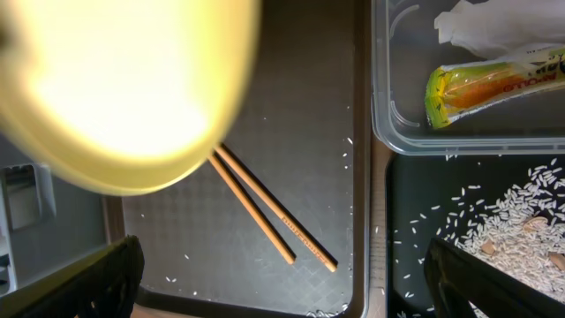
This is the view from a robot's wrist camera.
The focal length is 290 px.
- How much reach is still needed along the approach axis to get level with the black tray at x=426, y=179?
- 0.152 m
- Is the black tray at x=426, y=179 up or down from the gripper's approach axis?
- down
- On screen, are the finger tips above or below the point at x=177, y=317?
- above
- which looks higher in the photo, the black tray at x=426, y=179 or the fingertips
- the black tray at x=426, y=179
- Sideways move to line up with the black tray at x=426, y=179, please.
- right: 0.130 m
